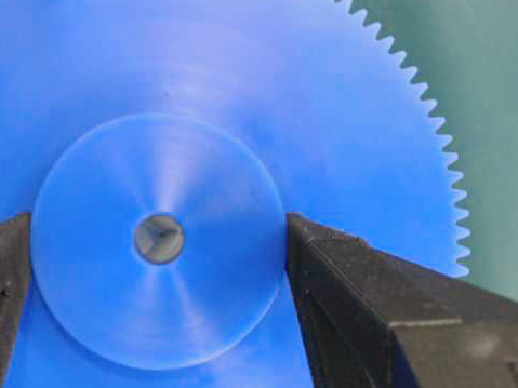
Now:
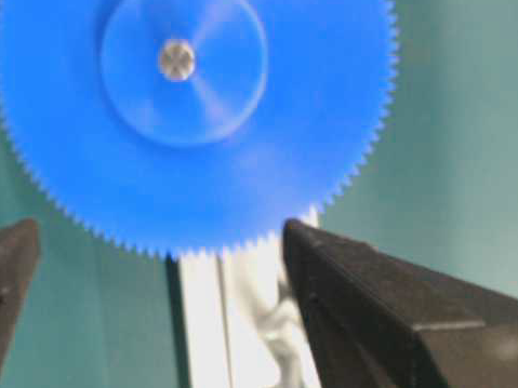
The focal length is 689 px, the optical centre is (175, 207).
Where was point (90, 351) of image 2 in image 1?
out of view
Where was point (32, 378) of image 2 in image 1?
out of view
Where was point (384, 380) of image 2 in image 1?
on the gripper
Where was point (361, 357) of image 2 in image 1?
on the gripper
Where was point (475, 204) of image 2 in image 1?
out of view
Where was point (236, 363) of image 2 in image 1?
out of view
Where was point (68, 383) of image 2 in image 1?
out of view
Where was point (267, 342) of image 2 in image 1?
out of view
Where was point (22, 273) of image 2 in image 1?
on the gripper
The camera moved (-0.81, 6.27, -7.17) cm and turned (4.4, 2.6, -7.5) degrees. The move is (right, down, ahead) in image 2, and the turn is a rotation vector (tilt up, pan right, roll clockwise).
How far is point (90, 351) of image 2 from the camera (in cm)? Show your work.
In image 1: out of view, so can't triangulate
Depth by eye ≈ 33.3 cm
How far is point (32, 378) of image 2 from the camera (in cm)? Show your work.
In image 1: out of view, so can't triangulate
Depth by eye ≈ 33.9 cm
